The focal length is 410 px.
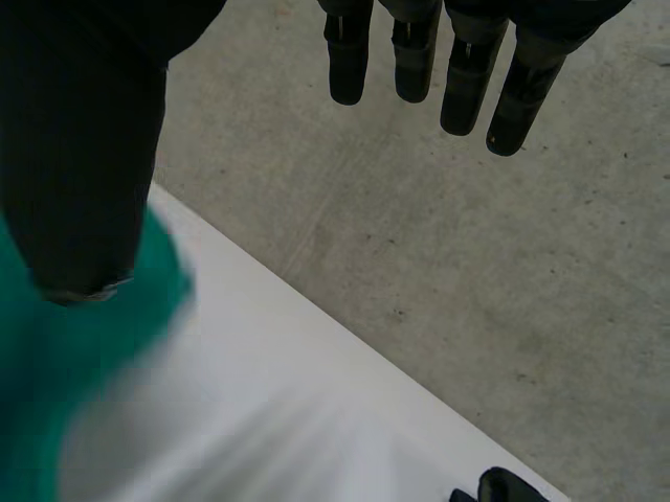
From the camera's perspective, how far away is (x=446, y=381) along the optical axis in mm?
656

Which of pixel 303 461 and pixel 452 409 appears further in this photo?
pixel 452 409

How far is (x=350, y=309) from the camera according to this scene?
2.324ft

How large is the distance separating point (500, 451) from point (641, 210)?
39.7 cm

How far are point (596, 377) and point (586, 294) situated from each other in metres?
0.12

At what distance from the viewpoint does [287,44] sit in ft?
2.40

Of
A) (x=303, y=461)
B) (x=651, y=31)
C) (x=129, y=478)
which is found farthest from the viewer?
(x=651, y=31)

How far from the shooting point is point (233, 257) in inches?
28.11

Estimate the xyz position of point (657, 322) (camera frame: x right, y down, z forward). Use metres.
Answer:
(0.442, 0.102, 0.552)

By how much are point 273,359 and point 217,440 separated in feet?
0.52

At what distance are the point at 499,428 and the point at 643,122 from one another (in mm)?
481

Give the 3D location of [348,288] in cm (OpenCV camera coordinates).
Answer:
(2.9, 6.9, 70.9)

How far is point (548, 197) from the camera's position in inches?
23.38

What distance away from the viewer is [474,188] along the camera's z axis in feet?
2.06

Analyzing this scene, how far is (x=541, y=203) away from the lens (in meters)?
0.60

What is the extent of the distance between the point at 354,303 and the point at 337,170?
9.01 inches

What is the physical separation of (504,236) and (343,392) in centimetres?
33.1

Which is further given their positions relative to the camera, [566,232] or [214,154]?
[214,154]

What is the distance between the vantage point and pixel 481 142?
0.62 m

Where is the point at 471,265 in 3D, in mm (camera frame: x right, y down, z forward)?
(216, 27, 636)

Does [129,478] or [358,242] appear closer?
[129,478]

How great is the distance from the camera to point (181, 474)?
29.1cm

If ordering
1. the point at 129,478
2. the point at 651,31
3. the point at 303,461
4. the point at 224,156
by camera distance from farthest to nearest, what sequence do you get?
1. the point at 224,156
2. the point at 651,31
3. the point at 303,461
4. the point at 129,478
